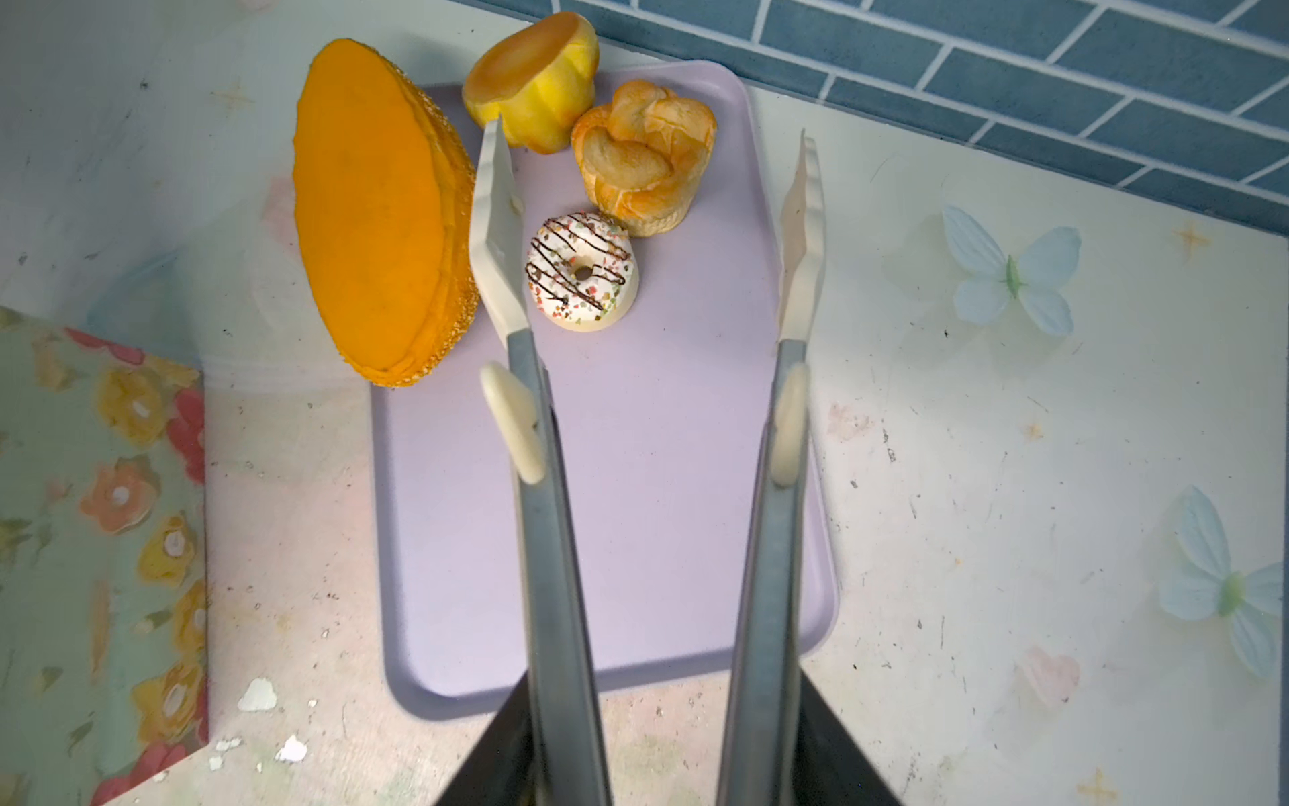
(1) so where's the small flaky pastry relative to the camera? x, y, z please, in centimetres, axes x right, y up, z forward.
Solution: (-0.8, 16.0, 27.7)
(2) Taking the camera as the origin, where is the doughnut? Express it as x, y, z in centimetres along x right, y up, z forward.
Solution: (-4.4, 8.4, 28.0)
